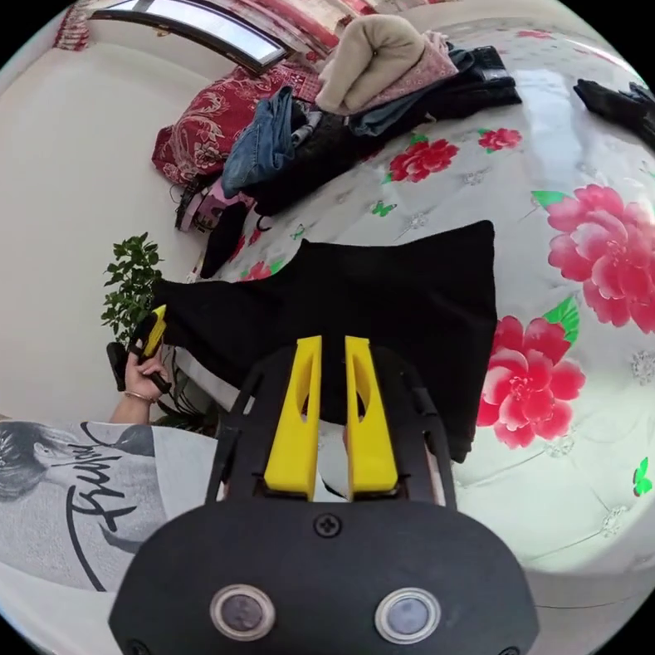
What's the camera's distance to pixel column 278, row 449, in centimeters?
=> 6.4 cm
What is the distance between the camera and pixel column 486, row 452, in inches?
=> 6.4 in
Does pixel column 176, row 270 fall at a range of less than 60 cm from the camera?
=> no
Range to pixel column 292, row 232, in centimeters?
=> 55.6 cm
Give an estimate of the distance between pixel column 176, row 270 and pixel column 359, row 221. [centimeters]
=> 108.3 cm
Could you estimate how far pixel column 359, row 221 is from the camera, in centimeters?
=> 39.6 cm
